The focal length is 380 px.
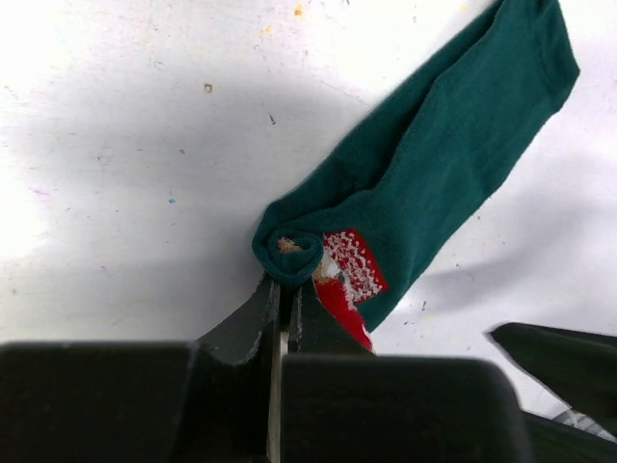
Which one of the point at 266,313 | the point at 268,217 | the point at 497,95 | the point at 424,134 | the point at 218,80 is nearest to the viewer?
the point at 266,313

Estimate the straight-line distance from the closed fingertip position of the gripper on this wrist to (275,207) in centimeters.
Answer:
2.9

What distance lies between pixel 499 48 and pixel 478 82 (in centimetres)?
2.1

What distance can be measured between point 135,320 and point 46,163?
60 mm

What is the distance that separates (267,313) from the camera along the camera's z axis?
9.8cm

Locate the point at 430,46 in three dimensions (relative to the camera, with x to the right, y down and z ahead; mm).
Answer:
(56, -85, 170)

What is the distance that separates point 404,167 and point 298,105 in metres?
0.06

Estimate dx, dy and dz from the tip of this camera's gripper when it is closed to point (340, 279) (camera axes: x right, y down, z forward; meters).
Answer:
(0.020, 0.002, 0.013)

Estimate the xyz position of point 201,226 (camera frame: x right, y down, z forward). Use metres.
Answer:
(-0.039, -0.003, 0.139)

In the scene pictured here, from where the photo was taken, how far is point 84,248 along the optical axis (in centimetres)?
12.0

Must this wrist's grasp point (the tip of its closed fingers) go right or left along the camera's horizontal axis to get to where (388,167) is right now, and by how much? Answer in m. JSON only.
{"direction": "right", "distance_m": 0.042}

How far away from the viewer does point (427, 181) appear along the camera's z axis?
181mm

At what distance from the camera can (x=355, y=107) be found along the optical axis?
0.519ft

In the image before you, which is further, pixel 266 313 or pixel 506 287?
pixel 506 287

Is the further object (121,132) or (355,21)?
(355,21)

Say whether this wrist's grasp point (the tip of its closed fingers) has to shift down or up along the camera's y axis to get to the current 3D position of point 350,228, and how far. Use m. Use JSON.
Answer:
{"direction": "up", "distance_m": 0.020}

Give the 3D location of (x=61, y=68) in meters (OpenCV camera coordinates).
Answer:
(-0.068, -0.046, 0.104)

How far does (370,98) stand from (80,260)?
0.13 metres

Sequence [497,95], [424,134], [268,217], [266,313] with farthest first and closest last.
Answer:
[497,95] > [424,134] > [268,217] > [266,313]

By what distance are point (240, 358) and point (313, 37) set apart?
0.396ft

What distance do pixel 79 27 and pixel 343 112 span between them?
0.09 m

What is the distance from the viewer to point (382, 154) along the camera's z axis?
0.17m

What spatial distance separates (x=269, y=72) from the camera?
0.14 meters

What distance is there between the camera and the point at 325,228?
15.8 centimetres

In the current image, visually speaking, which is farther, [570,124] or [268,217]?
[570,124]

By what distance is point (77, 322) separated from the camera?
12.6cm

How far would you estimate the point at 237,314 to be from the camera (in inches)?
3.82
